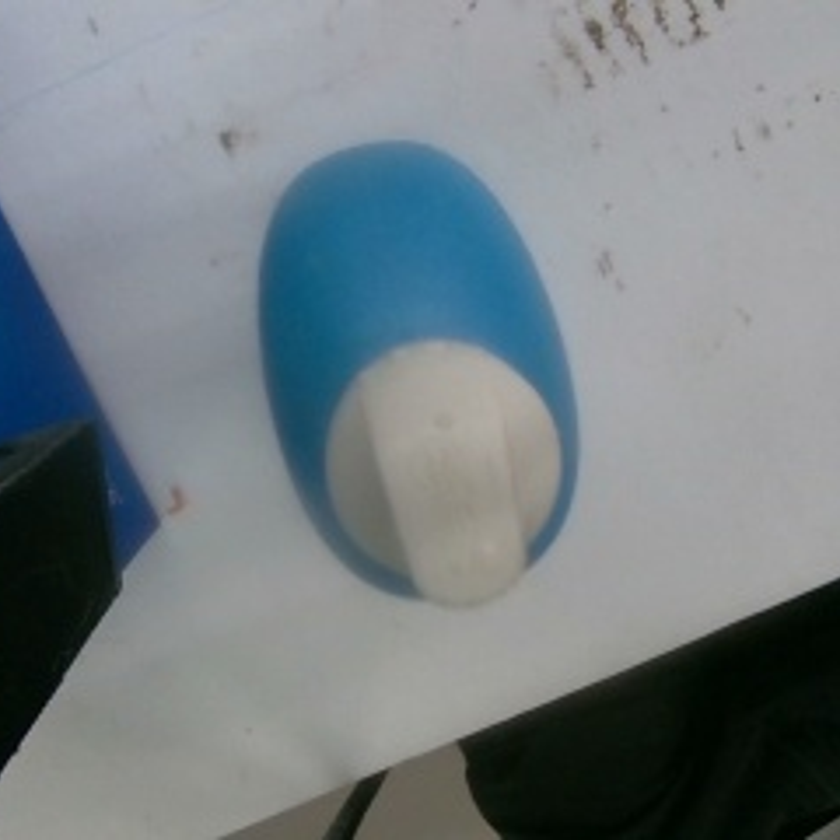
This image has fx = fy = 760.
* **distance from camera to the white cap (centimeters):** 9.7
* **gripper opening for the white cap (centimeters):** 3.2
